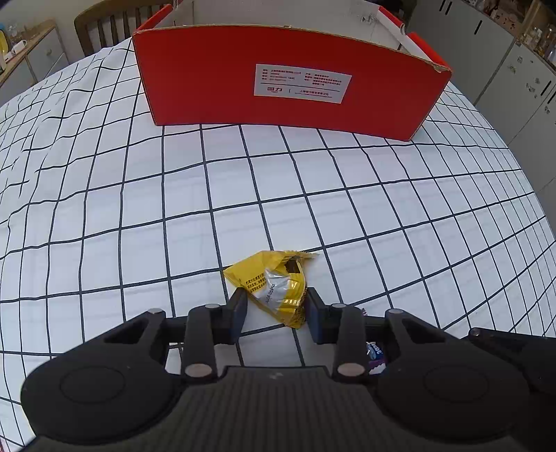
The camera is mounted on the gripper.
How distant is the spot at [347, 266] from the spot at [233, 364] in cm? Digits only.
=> 10.7
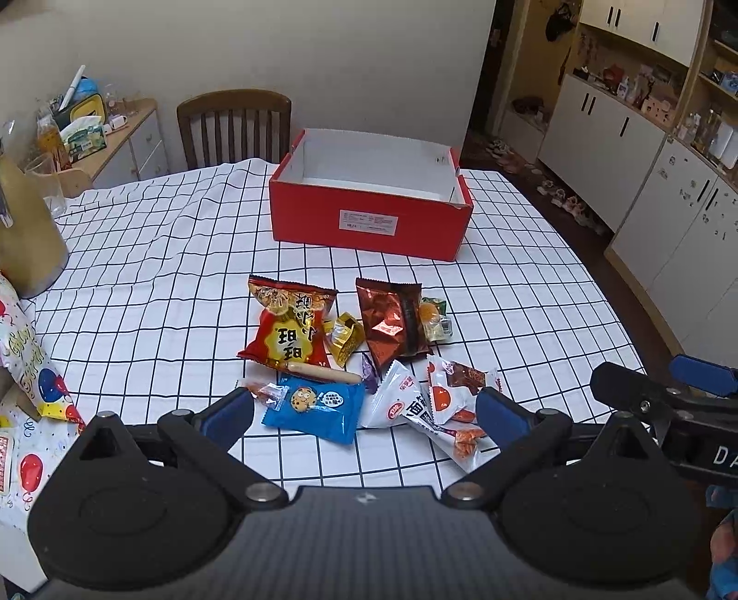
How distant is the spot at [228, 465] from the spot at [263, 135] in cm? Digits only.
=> 132.4
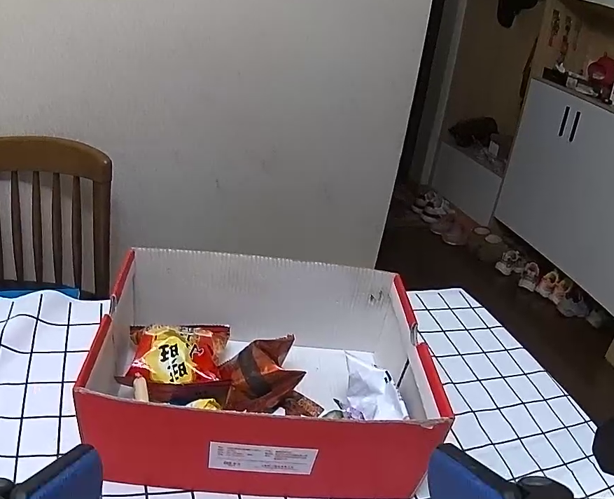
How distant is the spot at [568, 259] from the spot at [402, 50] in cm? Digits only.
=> 151.1
